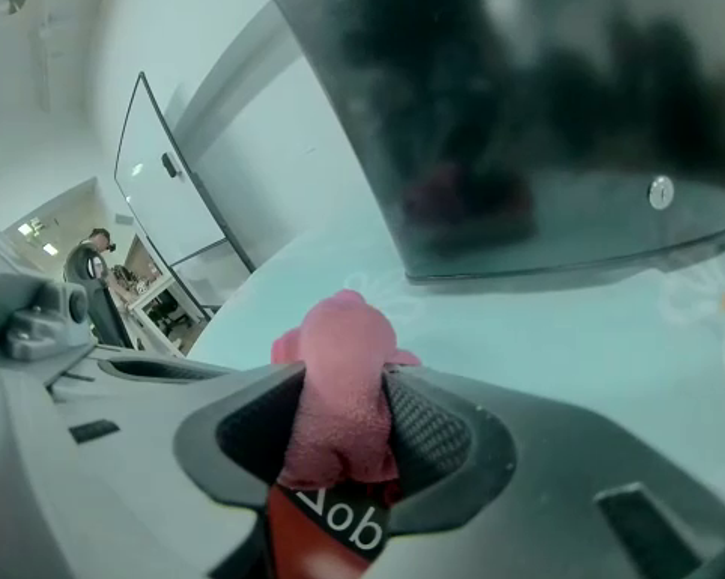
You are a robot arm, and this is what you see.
### Which lies at a shorter distance from the camera: the surface at x=295, y=316 or the surface at x=297, y=254?
the surface at x=295, y=316

### Tell which is farther away: the surface at x=220, y=349 or the surface at x=334, y=315.
the surface at x=220, y=349

### Please compare the surface at x=149, y=170 and the surface at x=519, y=106 and say which is nearer to the camera.
the surface at x=519, y=106

### Along the viewing direction, how far away is the surface at x=324, y=254? Round it.
45 centimetres

